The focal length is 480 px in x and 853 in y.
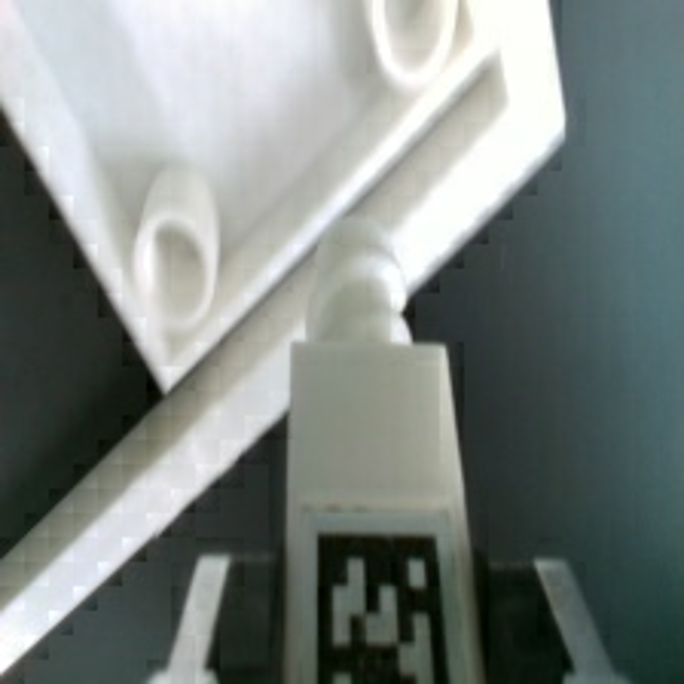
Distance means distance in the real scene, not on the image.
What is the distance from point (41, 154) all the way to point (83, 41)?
0.031 m

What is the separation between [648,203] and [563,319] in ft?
0.179

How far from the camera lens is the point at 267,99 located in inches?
8.33

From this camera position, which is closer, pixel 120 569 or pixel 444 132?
pixel 444 132

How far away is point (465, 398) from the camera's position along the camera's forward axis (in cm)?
28.7

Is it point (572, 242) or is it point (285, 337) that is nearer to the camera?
point (285, 337)

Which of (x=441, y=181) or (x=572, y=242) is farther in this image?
(x=572, y=242)

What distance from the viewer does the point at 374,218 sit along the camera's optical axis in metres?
0.220

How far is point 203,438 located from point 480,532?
18.9 cm

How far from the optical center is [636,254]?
26.9cm

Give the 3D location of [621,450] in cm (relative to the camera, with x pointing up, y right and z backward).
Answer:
(-4.2, 17.9, -31.6)

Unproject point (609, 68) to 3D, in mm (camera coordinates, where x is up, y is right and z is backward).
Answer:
(73, 126, -233)

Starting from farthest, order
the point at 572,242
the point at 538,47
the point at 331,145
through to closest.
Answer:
the point at 572,242 > the point at 331,145 > the point at 538,47

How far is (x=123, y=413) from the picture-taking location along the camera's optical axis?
257mm

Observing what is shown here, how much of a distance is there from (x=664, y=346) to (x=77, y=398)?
1.096ft

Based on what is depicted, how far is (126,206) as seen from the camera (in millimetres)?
218

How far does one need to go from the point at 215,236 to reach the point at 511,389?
0.587 ft

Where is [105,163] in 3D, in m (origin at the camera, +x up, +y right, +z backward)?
(0.043, -0.106, -0.212)

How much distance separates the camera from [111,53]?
198mm

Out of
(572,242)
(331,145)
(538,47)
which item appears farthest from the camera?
(572,242)

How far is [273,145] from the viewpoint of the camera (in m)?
0.218

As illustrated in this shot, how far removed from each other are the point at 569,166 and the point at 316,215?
13.5 centimetres

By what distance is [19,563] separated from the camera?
0.265 meters
